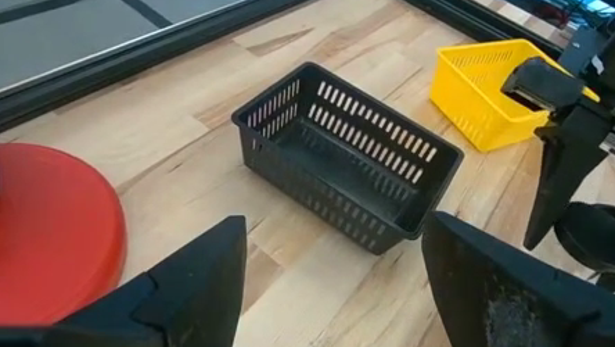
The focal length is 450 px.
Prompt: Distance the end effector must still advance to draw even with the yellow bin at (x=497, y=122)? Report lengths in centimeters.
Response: About 30.6 centimeters, forward only.

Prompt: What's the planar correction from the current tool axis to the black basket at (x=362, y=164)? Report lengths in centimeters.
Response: Shift 4.4 centimeters right and 9.0 centimeters down.

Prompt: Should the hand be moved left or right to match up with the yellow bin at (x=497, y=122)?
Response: The answer is right.

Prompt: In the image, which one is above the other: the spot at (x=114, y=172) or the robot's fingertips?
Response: The spot at (x=114, y=172) appears above the robot's fingertips in the image.

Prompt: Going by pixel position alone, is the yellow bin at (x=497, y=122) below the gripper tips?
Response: No.

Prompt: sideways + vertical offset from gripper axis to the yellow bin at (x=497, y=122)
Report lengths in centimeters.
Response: Shift 17.4 centimeters right and 6.1 centimeters down.

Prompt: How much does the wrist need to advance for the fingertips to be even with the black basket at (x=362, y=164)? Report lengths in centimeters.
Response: I'd say 27.4 centimeters.

